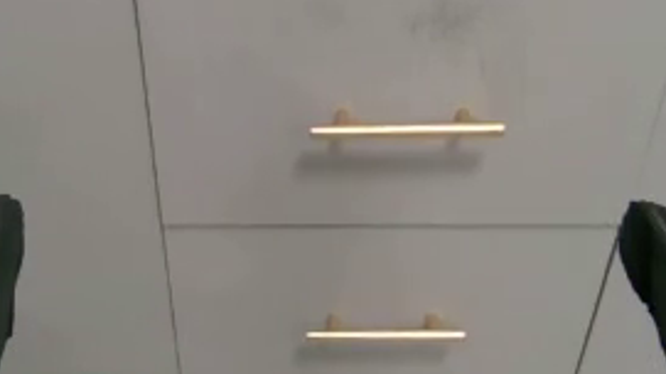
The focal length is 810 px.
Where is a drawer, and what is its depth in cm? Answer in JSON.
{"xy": [536, 50], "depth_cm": 59.8}
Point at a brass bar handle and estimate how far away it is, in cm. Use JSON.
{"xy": [465, 124], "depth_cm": 63.7}
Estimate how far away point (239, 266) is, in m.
0.75
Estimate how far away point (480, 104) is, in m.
0.63
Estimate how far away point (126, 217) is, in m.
0.71
